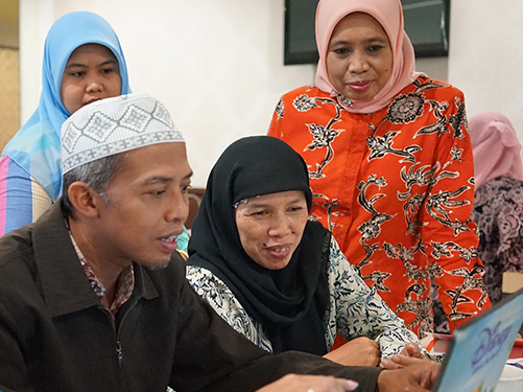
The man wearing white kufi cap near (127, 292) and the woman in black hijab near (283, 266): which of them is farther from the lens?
The woman in black hijab.
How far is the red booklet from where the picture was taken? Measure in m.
Roughly 2.16 meters.
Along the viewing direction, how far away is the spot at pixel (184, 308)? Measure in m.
Roughly 1.88 meters.
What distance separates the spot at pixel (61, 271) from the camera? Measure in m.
Roughly 1.70 meters.
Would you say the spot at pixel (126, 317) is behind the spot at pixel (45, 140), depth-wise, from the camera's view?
No.
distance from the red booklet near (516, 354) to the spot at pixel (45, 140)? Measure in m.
Roughly 1.13 meters.
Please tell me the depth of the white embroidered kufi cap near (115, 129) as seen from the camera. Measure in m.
Roughly 1.74 meters.
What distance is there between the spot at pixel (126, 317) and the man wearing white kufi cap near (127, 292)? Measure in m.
Roughly 0.05 meters.
